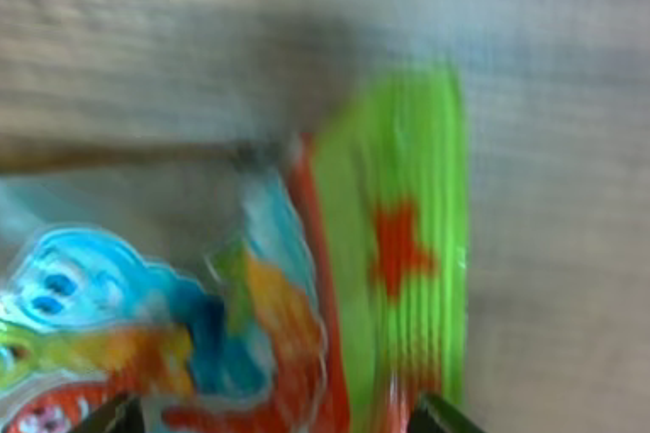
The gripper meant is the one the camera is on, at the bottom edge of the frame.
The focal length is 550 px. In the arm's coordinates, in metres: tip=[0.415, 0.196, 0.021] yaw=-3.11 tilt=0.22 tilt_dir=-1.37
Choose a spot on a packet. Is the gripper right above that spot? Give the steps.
Packet: at (228, 289)
Where the gripper would land: (274, 390)
Gap right in the image ≈ -0.009 m
Gap up in the image ≈ 0.018 m
Image right, in the arm's axes = (cos(yaw), sin(yaw)) = (cos(-3.11), sin(-3.11)) = (-1.000, -0.032)
Image up, in the arm's axes = (-sin(yaw), cos(yaw)) = (0.032, -1.000)
Move = gap right × image right + gap up × image up = -0.009 × (-1.000, -0.032) + 0.018 × (0.032, -1.000) = (0.010, -0.018) m
Goal = tip + move = (0.415, 0.196) + (0.010, -0.018) = (0.425, 0.178) m
Distance to move = √(0.010² + (-0.018)²) = 0.021 m
Lined up (within 0.02 m)? 0.021 ≥ 0.02, so no
